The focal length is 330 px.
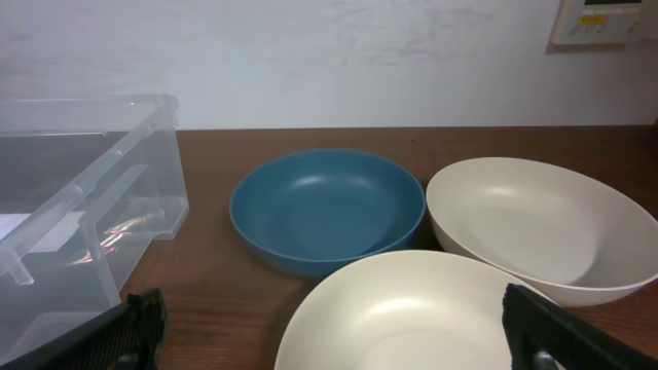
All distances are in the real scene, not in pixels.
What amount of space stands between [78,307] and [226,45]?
1.440 feet

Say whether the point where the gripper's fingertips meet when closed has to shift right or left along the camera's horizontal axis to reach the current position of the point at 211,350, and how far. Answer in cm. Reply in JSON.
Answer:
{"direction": "left", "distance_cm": 8.9}

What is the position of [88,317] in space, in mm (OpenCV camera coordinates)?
(-198, 112, 276)

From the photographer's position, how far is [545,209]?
37.6cm

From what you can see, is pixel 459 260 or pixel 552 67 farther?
pixel 552 67

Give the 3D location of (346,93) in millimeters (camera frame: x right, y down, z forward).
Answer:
(37, -160, 587)

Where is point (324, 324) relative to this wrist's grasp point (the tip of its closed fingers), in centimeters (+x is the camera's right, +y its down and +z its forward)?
(-0.1, 7.0, 15.4)

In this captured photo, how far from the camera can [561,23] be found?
50.8 centimetres

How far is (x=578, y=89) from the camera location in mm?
564

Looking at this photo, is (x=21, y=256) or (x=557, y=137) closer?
(x=21, y=256)

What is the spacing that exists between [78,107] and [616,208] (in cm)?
56.4

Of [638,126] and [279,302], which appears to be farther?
[638,126]

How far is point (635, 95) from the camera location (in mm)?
563

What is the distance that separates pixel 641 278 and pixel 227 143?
1.762 feet

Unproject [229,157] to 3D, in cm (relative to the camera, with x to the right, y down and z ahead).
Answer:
(-15.2, -4.1, 52.6)

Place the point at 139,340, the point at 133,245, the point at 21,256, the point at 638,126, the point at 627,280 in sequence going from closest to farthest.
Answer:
the point at 139,340
the point at 21,256
the point at 627,280
the point at 133,245
the point at 638,126

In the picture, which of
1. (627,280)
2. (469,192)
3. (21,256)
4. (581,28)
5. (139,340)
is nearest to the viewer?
(139,340)

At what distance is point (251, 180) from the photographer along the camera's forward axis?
0.391 m

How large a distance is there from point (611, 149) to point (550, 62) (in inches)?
6.60

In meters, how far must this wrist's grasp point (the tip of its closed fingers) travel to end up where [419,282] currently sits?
0.207

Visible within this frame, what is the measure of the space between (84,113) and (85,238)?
0.614 ft

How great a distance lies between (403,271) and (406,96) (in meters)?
0.389

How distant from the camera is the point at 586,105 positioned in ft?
1.893

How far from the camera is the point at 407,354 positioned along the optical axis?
0.251 metres

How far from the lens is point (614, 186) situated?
432 mm

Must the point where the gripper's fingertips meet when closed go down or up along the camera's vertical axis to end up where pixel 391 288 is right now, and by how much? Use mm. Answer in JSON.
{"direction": "down", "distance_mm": 53}

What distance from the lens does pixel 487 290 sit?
0.853 feet
